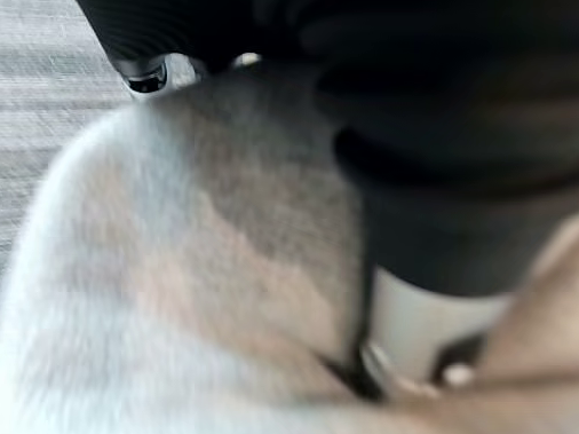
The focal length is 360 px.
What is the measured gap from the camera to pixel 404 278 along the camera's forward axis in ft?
0.28

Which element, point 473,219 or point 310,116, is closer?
point 473,219

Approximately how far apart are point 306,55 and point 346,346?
74 mm

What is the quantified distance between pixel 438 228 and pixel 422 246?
0.01m

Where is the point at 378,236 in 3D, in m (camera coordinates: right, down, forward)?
(0.020, 0.004, 0.082)

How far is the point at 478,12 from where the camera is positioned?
0.04 metres

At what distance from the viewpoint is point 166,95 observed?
105 millimetres

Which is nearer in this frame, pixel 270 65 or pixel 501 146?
pixel 501 146

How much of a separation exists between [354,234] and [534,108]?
0.155ft

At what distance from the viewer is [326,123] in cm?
8.1

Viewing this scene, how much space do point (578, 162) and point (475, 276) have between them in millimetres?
29

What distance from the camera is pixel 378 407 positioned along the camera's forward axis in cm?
9.5

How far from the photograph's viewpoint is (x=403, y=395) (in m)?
0.10

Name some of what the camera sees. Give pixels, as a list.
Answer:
- cushion (189,305)

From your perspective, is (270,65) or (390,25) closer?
(390,25)

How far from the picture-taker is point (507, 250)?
0.07 m

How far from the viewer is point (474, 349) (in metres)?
0.10

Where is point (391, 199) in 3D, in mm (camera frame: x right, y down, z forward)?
(17, -3, 63)
